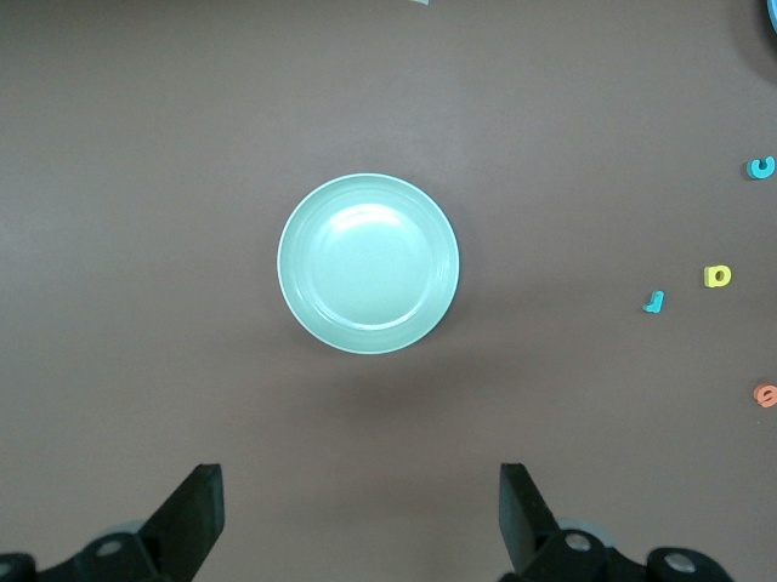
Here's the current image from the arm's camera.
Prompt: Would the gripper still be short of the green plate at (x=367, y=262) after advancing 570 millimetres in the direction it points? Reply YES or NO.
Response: NO.

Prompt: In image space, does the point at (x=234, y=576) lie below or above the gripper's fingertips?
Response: Below.

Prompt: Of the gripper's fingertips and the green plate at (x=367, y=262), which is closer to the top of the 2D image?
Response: The green plate at (x=367, y=262).

